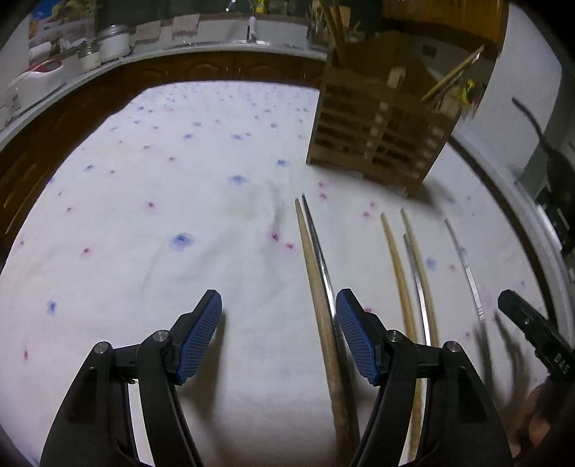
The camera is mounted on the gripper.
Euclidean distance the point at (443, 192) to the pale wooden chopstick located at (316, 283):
26.8 cm
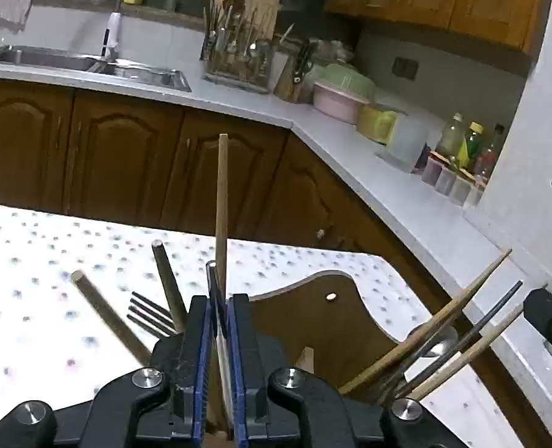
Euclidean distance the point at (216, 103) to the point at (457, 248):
82.4 cm
